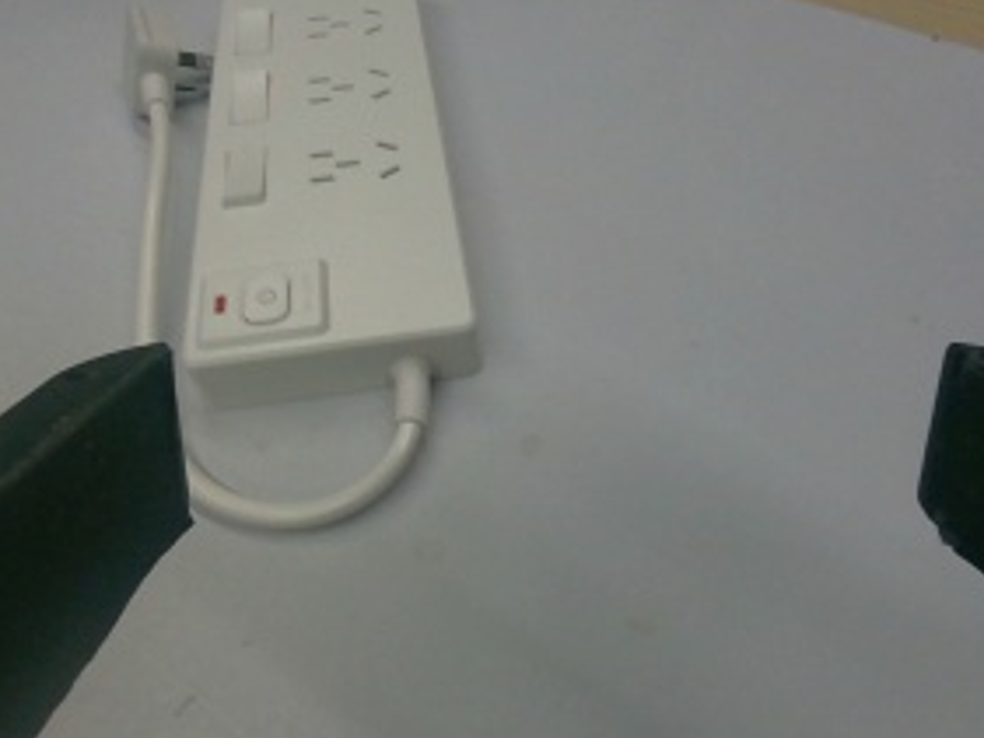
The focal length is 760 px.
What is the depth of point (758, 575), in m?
0.200
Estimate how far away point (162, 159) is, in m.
0.275
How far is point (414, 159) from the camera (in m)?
0.265
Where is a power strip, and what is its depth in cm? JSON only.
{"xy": [327, 292], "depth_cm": 23.0}
